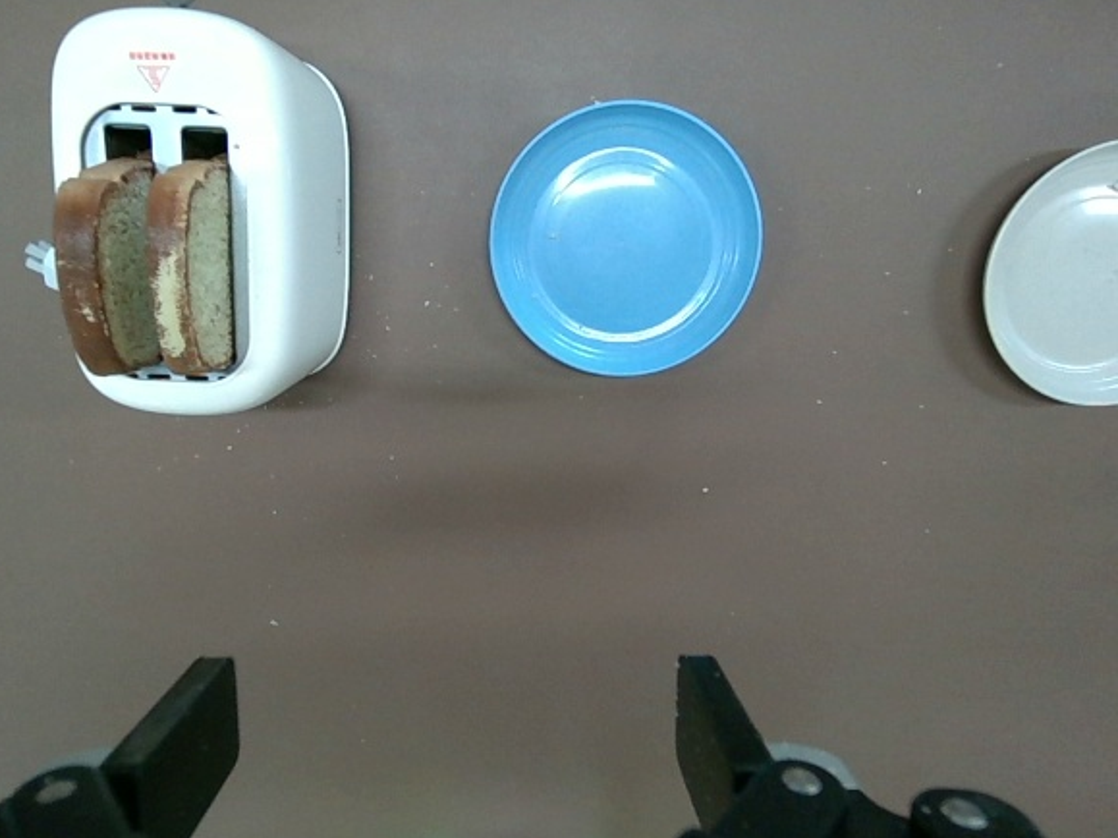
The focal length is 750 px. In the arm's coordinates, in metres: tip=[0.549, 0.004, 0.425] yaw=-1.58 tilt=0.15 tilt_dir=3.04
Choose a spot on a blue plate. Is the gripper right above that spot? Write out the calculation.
Blue plate: at (626, 217)
Spot straight below the gripper: (500, 337)
Error right in the picture: about 0.095 m
Error up in the picture: about 0.089 m
Picture right, in the arm's axes = (cos(yaw), sin(yaw)) = (cos(-1.58), sin(-1.58)) = (-0.009, -1.000)
Picture up, in the arm's axes = (-sin(yaw), cos(yaw)) = (1.000, -0.009)
Move = error right * picture right + error up * picture up = 0.095 * (-0.009, -1.000) + 0.089 * (1.000, -0.009) = (0.088, -0.096) m
New position = tip + move = (0.549, 0.004) + (0.088, -0.096) = (0.637, -0.092) m
Length of the move = sqrt(0.088^2 + (-0.096)^2) = 0.130 m
Lined up (within 0.02 m)? 0.130 >= 0.02, so no
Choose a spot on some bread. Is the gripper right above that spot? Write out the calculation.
Bread: at (103, 205)
Spot straight below the gripper: (500, 337)
Error right in the picture: about -0.180 m
Error up in the picture: about 0.102 m
Picture right, in the arm's axes = (cos(yaw), sin(yaw)) = (cos(-1.58), sin(-1.58)) = (-0.009, -1.000)
Picture up, in the arm's axes = (-sin(yaw), cos(yaw)) = (1.000, -0.009)
Move = error right * picture right + error up * picture up = -0.180 * (-0.009, -1.000) + 0.102 * (1.000, -0.009) = (0.104, 0.179) m
New position = tip + move = (0.549, 0.004) + (0.104, 0.179) = (0.653, 0.183) m
Length of the move = sqrt(0.104^2 + 0.179^2) = 0.207 m
Lined up (within 0.02 m)? 0.207 >= 0.02, so no
